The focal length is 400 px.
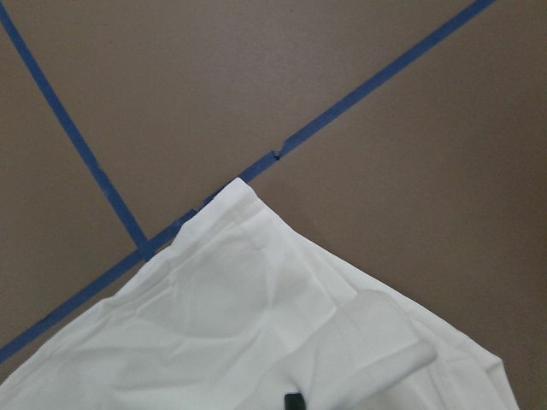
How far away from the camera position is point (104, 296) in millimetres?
300

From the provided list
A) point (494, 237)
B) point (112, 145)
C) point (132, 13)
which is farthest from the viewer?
point (132, 13)

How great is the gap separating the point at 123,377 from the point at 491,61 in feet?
1.180

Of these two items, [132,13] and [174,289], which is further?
[132,13]

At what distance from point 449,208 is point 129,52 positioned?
0.301 metres

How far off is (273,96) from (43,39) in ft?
0.778

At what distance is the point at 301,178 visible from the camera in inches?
11.83

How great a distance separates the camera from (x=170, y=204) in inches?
12.28

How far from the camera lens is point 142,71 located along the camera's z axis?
349mm

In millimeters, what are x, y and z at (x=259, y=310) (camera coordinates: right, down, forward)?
(-11, 75, 278)

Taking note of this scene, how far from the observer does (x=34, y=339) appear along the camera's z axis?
299 mm

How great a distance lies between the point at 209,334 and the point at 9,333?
0.523 feet

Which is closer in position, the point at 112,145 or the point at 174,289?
the point at 174,289

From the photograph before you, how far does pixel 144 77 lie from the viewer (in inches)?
13.66

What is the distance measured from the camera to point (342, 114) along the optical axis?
30.9cm

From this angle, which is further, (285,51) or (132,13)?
(132,13)

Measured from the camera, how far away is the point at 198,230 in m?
0.297

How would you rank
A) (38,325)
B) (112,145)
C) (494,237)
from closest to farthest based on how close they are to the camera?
(494,237)
(38,325)
(112,145)

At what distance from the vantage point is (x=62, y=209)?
1.064 ft

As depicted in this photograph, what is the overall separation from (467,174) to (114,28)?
331 mm

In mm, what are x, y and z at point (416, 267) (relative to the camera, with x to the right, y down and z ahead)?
(98, 44, 273)

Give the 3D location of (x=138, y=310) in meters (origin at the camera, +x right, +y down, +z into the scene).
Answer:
(-0.100, 0.079, 0.291)

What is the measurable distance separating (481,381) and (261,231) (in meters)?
0.171
